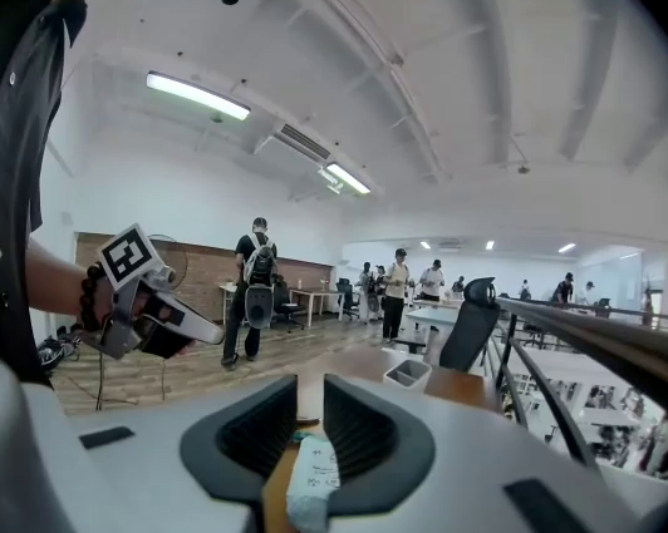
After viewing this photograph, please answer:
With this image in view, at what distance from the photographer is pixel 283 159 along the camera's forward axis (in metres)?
2.583

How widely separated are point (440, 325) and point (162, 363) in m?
2.925

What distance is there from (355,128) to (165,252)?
137.97 inches

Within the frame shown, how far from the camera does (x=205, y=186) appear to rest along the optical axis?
2648 millimetres

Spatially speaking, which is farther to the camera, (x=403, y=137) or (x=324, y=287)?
(x=324, y=287)

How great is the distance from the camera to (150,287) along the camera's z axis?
159mm

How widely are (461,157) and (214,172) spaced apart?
445.6 centimetres

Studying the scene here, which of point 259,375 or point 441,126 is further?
point 441,126

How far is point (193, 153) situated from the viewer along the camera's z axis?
2423 mm

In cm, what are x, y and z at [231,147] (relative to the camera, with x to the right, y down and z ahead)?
(-166.0, -205.6, 264.0)

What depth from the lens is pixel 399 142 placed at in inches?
114.77

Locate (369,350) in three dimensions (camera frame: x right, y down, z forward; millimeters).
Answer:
(174, 391, 834)

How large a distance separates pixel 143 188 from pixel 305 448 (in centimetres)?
358.1

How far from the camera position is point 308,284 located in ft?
14.644

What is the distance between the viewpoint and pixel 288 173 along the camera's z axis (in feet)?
11.965

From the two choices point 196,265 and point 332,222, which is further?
point 332,222

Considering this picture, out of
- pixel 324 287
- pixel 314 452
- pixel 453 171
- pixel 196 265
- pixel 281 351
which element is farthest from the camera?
pixel 324 287

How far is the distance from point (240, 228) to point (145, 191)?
1724 millimetres

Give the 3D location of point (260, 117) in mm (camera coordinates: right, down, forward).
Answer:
(-969, -2140, 2181)

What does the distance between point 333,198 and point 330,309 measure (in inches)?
117.07

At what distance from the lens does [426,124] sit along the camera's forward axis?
7.791ft

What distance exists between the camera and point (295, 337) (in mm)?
2914

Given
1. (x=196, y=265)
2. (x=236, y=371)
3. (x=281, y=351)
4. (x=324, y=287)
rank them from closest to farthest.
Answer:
1. (x=236, y=371)
2. (x=281, y=351)
3. (x=196, y=265)
4. (x=324, y=287)
